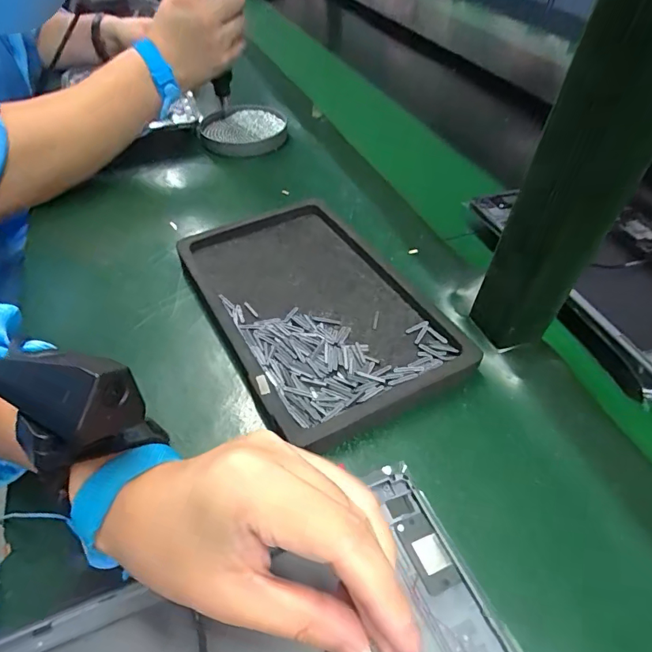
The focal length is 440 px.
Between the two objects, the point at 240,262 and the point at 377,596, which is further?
the point at 240,262

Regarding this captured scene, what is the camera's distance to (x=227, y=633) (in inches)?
7.64

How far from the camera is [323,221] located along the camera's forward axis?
0.443 m

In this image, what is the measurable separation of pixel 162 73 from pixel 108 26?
1.020 ft

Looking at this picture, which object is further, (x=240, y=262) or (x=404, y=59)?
(x=404, y=59)

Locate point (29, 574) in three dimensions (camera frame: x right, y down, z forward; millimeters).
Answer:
(-167, 140, 229)

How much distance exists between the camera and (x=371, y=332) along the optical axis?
0.347 metres

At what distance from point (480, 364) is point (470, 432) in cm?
5.4

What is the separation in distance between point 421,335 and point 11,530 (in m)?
0.300

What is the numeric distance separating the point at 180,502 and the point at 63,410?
67 mm

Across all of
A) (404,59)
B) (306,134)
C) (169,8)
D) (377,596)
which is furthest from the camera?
(404,59)

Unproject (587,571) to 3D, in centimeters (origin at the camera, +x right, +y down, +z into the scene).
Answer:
(14.2, 13.3, 23.4)

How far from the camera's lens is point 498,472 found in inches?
10.99

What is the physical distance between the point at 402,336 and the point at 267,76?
1.950ft

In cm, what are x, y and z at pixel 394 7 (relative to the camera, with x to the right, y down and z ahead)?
(19.2, -89.6, 133.4)

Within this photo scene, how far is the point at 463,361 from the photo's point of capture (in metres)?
0.311

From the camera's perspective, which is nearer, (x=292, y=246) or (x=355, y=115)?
(x=292, y=246)

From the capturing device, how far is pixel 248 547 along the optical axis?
144 millimetres

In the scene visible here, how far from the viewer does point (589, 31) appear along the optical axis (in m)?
0.240

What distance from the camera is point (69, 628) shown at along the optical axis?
0.191 metres

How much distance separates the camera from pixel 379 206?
0.479 meters

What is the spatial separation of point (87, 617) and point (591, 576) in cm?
25.9

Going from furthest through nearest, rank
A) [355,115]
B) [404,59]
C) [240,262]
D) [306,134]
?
[404,59] → [355,115] → [306,134] → [240,262]
